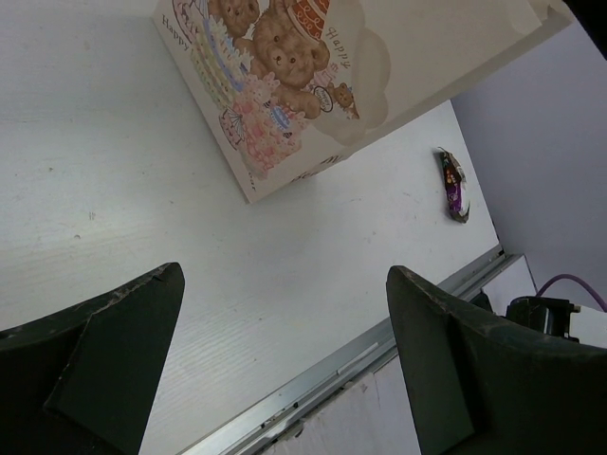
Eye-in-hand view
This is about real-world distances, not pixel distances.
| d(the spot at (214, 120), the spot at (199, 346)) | 207 millimeters |
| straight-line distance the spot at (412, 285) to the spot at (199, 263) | 254 millimeters |
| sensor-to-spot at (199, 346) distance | 322 millimeters |
